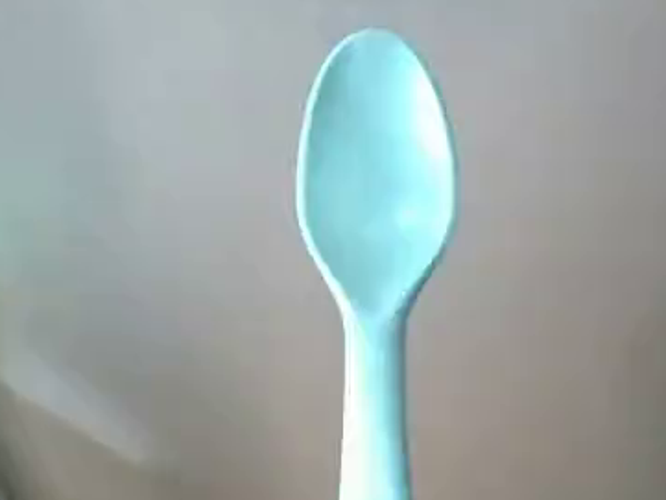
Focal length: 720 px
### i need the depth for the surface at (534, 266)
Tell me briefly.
From the viewpoint of this photo, the surface at (534, 266) is 0.285 m away.

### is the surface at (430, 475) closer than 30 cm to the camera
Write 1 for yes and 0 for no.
0

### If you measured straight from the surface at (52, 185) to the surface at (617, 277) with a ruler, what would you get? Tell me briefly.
The distance separating the surface at (52, 185) and the surface at (617, 277) is roughly 0.338 m.

